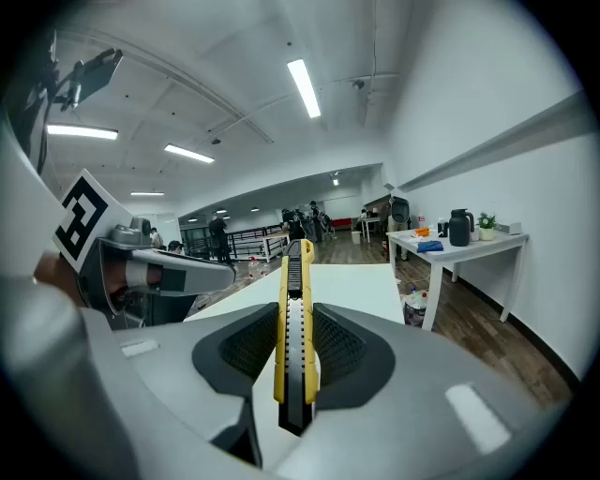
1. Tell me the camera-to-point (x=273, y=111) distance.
7.9 feet
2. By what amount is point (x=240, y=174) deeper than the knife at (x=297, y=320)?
12.4 feet
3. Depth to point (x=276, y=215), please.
16.8 feet
